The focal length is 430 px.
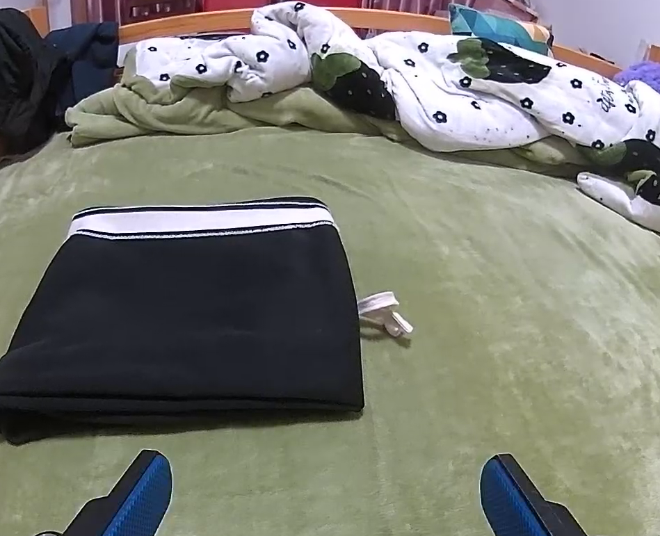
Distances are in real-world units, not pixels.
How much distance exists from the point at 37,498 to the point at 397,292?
394mm

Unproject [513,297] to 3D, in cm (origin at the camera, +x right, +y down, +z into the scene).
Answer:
(20.8, 2.8, 45.7)

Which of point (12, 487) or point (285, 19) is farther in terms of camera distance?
point (285, 19)

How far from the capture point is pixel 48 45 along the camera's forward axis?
857mm

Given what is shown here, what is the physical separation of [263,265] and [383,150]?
0.490 m

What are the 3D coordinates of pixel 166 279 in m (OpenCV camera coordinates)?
(-0.153, 0.008, 0.384)

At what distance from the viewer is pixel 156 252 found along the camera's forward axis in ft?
1.350

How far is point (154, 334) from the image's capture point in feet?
1.080

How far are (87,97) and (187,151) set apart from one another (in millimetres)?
401

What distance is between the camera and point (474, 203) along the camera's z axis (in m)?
0.645

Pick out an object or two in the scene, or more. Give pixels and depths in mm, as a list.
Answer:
- white drawstring (377, 304): 379 mm
- crumpled floral quilt (493, 90): 773 mm

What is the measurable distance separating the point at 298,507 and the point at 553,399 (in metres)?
0.242

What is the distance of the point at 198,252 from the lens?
41.0 centimetres

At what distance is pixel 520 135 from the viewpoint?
0.770m

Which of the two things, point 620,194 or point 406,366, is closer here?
point 406,366

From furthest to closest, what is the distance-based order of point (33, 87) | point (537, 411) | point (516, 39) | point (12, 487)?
point (516, 39)
point (33, 87)
point (537, 411)
point (12, 487)

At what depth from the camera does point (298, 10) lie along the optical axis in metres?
0.808

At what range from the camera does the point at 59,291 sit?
0.379 m
